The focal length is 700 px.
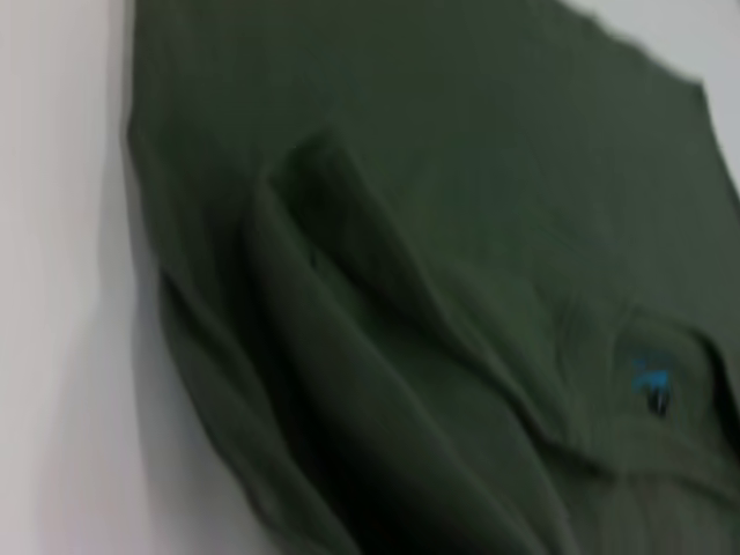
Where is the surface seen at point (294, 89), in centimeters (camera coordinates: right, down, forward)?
(-2.6, -7.4, 27.2)

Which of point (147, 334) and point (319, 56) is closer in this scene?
point (147, 334)

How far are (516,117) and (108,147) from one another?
9.06 inches

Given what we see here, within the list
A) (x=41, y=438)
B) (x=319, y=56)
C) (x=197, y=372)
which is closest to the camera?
(x=41, y=438)

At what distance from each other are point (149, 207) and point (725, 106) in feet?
1.879

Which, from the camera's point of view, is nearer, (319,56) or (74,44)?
(74,44)

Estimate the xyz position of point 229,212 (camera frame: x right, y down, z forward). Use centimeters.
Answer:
(-4.3, -2.3, 23.0)

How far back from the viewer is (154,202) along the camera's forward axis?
21.4cm

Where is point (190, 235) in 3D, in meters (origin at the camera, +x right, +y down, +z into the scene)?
(-0.053, -0.014, 0.217)

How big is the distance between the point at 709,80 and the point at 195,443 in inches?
23.27

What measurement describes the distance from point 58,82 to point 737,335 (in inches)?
15.56

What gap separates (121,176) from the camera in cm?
21.2

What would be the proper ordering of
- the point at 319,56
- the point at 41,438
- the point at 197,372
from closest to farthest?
the point at 41,438
the point at 197,372
the point at 319,56

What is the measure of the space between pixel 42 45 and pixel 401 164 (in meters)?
0.146

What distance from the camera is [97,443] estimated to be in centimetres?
18.0

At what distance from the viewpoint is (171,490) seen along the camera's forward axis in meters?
0.187

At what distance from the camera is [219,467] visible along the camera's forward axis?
198mm

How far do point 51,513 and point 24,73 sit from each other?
0.122 metres

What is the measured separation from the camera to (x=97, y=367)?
187mm

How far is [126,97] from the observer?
22.3 centimetres

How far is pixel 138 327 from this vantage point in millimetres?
198

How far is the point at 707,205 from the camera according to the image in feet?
1.610

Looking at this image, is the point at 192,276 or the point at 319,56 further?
the point at 319,56
